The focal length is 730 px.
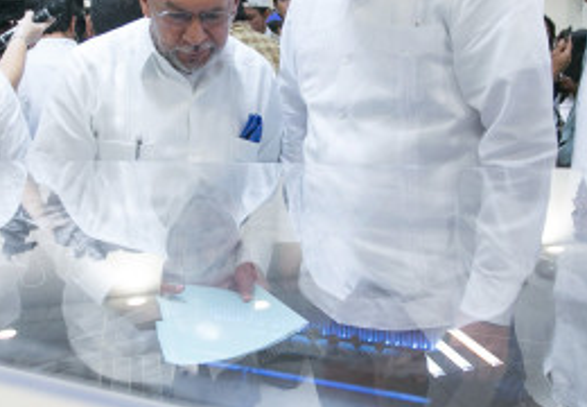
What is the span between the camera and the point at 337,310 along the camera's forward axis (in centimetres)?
84

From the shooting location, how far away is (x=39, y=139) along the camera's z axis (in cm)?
192

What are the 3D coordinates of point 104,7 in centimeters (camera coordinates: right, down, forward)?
(-74, -76, 283)

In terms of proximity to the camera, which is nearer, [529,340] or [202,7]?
[529,340]

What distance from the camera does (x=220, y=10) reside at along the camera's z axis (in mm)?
1664

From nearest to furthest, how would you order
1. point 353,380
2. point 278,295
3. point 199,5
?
1. point 353,380
2. point 278,295
3. point 199,5

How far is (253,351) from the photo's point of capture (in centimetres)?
73

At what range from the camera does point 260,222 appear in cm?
109

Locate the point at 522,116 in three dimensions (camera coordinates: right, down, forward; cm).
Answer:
(43, -16, 140)

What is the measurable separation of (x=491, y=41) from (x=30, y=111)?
2026 mm

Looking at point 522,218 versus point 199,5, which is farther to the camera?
point 199,5

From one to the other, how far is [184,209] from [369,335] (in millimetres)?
485

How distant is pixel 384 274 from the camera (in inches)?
38.1

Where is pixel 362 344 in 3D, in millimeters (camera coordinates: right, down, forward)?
(71, 149, 763)

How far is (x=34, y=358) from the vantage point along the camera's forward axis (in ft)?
2.26

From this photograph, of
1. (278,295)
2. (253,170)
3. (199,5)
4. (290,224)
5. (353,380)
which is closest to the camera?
(353,380)

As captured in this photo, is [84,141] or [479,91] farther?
[84,141]

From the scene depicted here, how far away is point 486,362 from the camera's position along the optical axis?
758mm

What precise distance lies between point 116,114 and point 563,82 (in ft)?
10.4

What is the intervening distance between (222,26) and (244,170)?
0.49 metres

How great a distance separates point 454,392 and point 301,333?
0.56ft

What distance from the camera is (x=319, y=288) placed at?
0.89m

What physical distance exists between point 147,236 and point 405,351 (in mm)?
454
